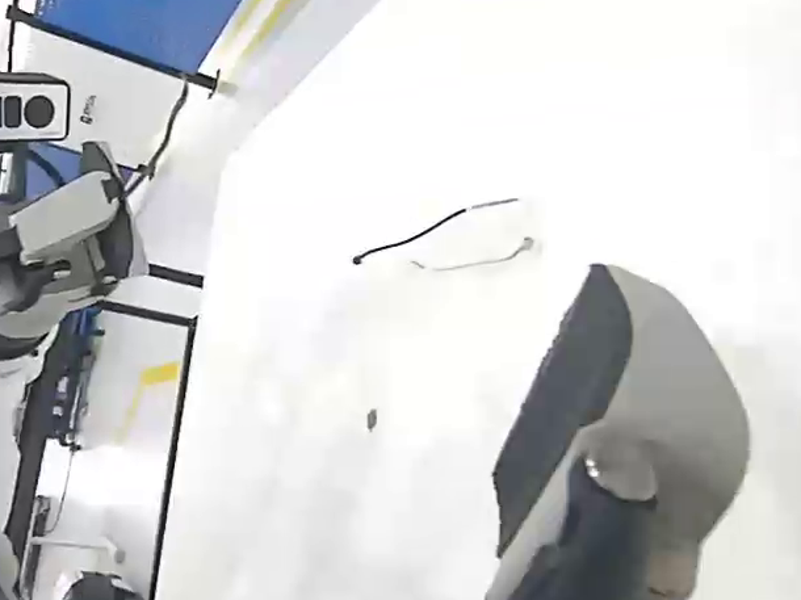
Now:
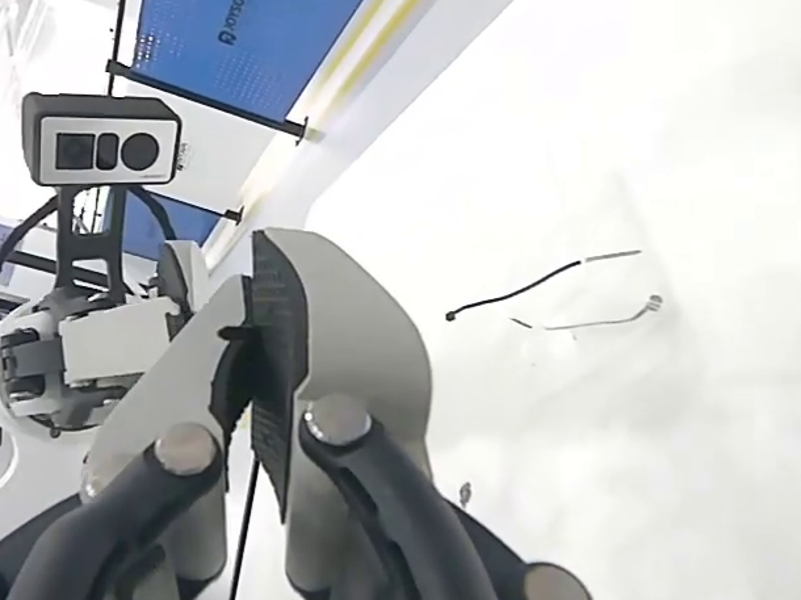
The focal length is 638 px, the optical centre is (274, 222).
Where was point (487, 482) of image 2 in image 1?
[388, 407]
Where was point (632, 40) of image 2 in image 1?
[515, 6]
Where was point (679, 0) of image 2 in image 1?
out of view
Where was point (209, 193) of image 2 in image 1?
[121, 147]
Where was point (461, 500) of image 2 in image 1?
[369, 426]
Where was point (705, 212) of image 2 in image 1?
[570, 164]
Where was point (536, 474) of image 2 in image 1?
[428, 398]
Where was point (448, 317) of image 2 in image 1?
[355, 261]
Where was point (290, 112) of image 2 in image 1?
[202, 64]
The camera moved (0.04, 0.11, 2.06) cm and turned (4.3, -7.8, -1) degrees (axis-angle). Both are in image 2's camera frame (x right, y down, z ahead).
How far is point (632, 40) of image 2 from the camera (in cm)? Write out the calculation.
Same point in image 1: (515, 6)
Lens distortion: too large to triangulate
Depth ≈ 33.4 cm
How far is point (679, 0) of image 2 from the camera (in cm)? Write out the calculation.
Same point in image 1: out of view, so can't triangulate
Depth ≈ 30.6 cm
